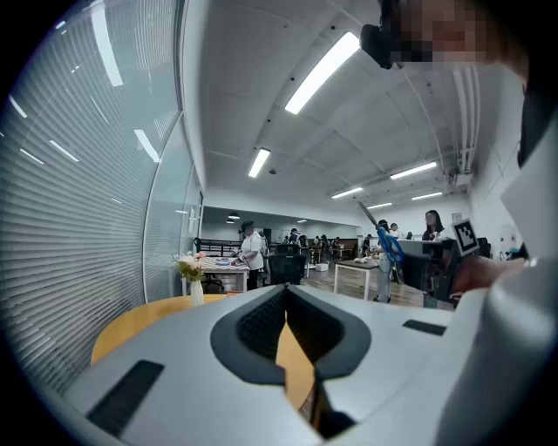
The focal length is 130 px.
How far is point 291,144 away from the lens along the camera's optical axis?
3248mm

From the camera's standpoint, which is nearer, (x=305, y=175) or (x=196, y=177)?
(x=196, y=177)

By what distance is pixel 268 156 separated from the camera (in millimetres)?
3795

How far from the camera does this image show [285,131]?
109.97 inches

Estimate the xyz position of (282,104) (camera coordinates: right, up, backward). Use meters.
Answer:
(0.033, 2.306, -2.070)

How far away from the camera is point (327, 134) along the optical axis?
2786 mm

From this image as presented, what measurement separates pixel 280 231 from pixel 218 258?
3754 millimetres

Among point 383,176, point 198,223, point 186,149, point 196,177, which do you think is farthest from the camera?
point 383,176

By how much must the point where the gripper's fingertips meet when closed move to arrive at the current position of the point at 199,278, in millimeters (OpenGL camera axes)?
(-451, -253, -512)

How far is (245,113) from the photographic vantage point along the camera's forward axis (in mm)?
2137

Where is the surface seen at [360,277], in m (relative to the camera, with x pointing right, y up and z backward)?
(2.666, -1.836, -3.805)

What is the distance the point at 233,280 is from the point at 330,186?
514.1 centimetres

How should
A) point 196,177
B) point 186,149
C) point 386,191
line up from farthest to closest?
point 386,191
point 196,177
point 186,149

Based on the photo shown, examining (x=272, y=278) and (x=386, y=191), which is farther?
(x=386, y=191)

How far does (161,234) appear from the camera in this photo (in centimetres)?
104.6

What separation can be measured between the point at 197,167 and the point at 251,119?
1.479 metres

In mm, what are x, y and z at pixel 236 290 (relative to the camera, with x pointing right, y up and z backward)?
(-982, -1537, -2694)

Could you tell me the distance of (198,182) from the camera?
2561mm

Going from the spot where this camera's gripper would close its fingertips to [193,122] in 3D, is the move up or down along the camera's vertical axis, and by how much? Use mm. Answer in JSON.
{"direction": "up", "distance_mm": 1409}

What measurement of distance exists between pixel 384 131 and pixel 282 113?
97.50 inches

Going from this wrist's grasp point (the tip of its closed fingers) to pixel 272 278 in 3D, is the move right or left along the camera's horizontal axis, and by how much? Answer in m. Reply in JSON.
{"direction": "left", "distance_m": 0.113}

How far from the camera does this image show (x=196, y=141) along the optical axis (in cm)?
172.2

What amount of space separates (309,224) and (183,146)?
5.474m

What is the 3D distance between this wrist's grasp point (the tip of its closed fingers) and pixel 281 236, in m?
5.891

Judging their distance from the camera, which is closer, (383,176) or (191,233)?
(191,233)

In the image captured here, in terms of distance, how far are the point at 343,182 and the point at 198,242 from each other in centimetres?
550.6

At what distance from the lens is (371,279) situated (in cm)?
350.4
